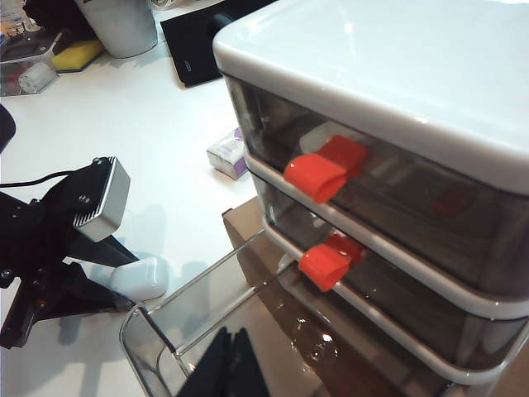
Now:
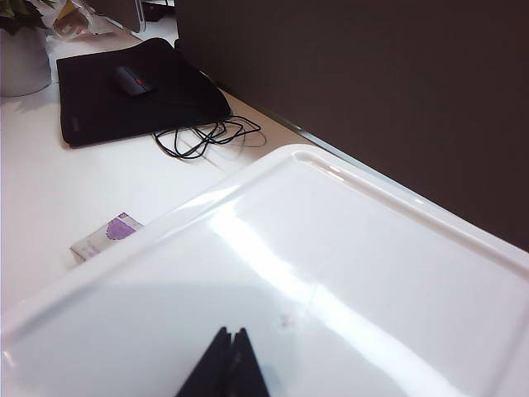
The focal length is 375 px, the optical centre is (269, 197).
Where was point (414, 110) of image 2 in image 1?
out of view
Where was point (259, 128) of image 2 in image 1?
hidden
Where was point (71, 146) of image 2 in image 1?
[186, 86]
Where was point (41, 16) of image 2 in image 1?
out of view
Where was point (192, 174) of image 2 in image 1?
hidden
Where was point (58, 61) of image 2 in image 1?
[161, 23]
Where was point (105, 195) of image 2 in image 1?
[223, 117]
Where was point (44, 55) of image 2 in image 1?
[149, 15]
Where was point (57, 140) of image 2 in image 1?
[175, 83]
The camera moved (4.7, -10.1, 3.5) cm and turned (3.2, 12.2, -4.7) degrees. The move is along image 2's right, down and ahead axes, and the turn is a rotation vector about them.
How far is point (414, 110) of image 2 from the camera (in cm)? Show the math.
Match in image 1: out of view, so can't triangulate
Estimated depth ≈ 46.7 cm
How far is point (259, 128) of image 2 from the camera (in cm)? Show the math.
Match in image 1: hidden, so can't triangulate
Estimated depth ≈ 68.6 cm
